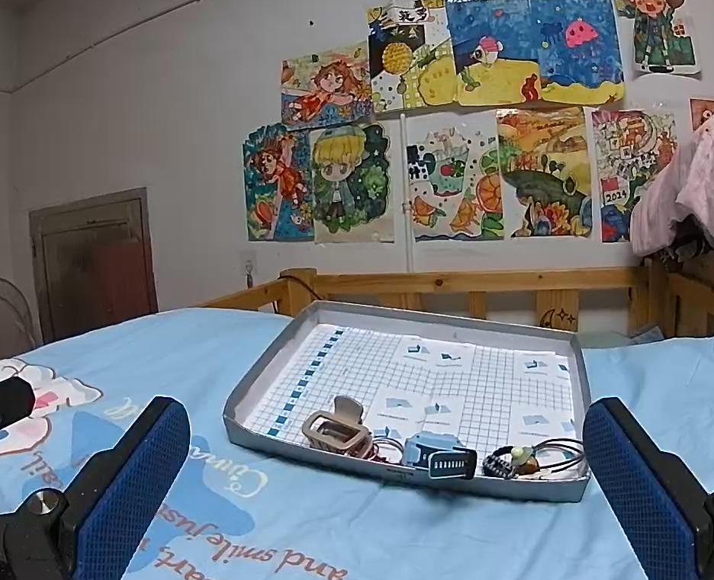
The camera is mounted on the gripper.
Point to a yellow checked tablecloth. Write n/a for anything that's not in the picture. n/a
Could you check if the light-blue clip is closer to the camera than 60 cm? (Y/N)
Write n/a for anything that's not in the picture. Y
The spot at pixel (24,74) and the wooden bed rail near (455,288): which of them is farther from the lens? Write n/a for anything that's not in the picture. spot at pixel (24,74)
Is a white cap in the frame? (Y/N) N
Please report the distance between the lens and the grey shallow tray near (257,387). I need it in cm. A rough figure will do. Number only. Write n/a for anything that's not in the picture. 51
